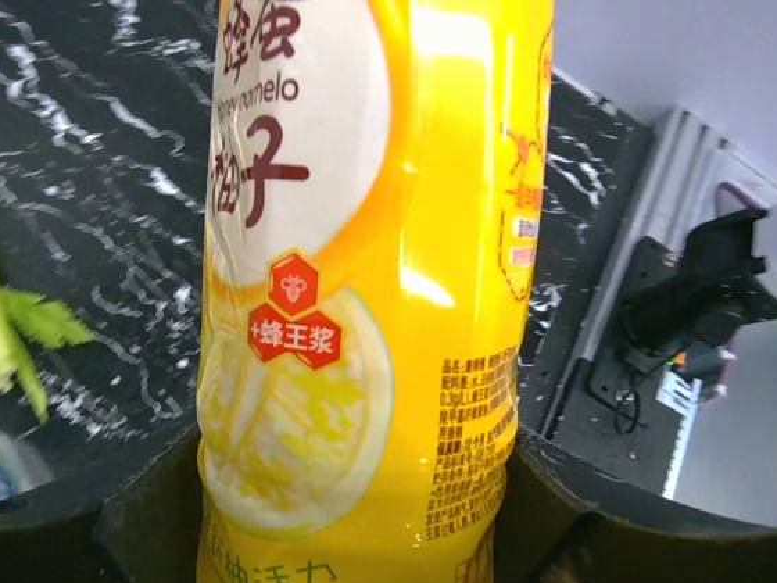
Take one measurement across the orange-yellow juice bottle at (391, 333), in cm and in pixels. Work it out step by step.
Physical size: about 5.0 cm
Edge pixels: (203, 323), (520, 340)
Size in pixels = sqrt((520 - 203)^2 + (340 - 323)^2) = 317 px
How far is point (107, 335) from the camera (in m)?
0.403
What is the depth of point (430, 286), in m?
0.073
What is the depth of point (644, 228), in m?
0.585
